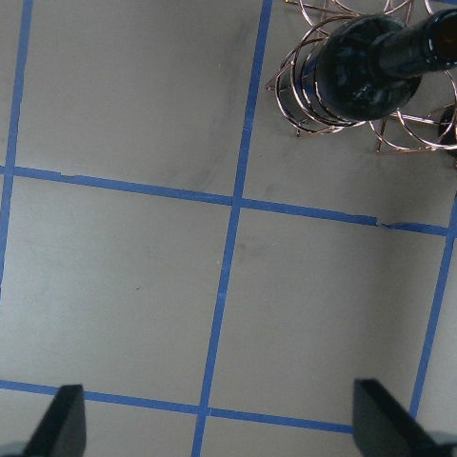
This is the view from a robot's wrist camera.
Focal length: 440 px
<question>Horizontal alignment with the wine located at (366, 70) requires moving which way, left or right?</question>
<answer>Should be right.</answer>
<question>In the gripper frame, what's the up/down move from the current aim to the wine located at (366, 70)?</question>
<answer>Should be 14.9 cm up.</answer>
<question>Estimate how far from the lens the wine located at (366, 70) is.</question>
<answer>The camera is 28.5 cm from the wine located at (366, 70).</answer>
